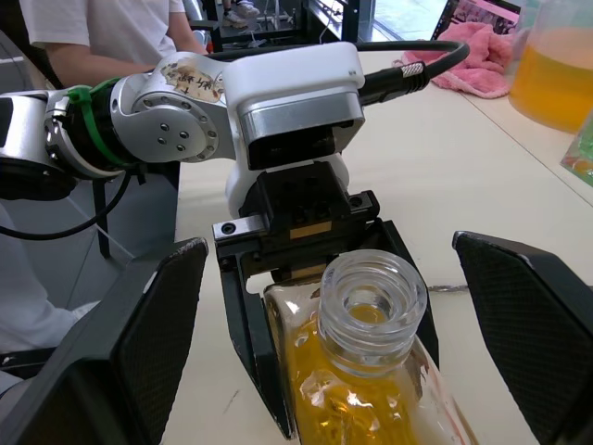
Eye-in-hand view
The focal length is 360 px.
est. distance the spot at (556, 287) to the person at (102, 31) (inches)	39.8
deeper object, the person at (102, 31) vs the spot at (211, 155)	person at (102, 31)
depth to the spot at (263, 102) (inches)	4.2
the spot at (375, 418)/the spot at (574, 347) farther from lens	spot at (375, 418)
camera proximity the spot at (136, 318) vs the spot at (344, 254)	spot at (136, 318)
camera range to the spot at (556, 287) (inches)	2.6
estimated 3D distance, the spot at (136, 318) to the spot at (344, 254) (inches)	2.2
